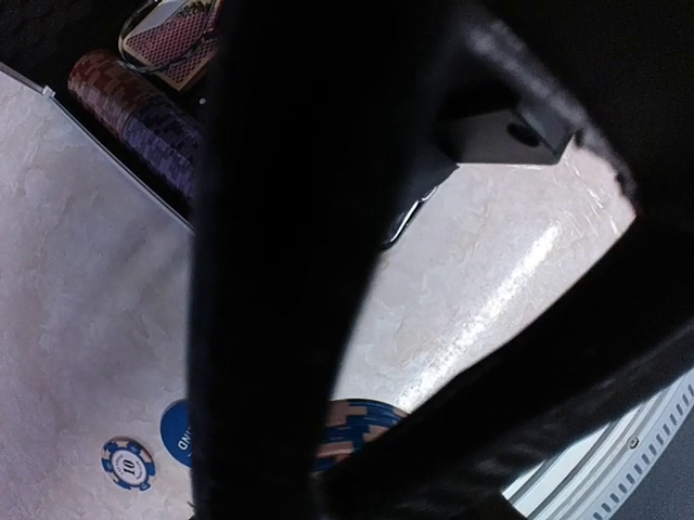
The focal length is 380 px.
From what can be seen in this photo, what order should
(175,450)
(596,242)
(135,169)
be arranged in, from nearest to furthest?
(135,169) < (175,450) < (596,242)

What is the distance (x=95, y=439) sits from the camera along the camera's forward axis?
0.213m

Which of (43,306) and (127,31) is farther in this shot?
(43,306)

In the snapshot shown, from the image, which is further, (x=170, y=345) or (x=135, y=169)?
(x=170, y=345)

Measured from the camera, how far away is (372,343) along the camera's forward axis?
0.225 meters

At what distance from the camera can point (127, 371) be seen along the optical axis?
0.216 meters

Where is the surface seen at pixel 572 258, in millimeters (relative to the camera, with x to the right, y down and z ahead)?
(154, -2, 234)

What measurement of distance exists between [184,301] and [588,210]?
27.9 cm

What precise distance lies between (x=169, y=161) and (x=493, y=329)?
214 mm

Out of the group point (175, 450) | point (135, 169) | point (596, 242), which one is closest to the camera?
point (135, 169)

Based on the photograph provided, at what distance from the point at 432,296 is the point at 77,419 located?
26.4 centimetres

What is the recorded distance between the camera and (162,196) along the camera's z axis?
7.45 inches

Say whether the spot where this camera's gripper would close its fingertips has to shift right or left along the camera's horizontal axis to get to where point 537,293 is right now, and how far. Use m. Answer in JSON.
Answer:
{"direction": "right", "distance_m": 0.123}

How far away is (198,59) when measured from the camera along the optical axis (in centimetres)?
19.9

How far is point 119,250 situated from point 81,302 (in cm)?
4.8

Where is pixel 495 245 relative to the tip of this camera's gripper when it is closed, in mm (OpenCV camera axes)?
(92, -61, 137)

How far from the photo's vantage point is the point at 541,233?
0.766 feet

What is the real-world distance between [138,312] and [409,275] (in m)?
0.172

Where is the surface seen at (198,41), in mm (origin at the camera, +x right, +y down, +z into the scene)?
(-92, -135, 197)

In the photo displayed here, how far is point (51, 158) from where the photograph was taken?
0.713 feet

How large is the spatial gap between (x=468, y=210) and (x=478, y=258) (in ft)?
0.100

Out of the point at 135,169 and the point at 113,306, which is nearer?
the point at 135,169

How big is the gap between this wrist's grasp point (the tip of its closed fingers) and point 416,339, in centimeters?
13.9

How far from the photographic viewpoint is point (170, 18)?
0.193 m

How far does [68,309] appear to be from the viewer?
0.215 metres

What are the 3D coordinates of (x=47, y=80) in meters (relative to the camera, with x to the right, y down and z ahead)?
(-0.198, -0.119, 0.178)

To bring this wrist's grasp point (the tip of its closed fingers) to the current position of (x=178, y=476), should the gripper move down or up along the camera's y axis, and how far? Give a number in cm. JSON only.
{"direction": "down", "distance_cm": 9.6}
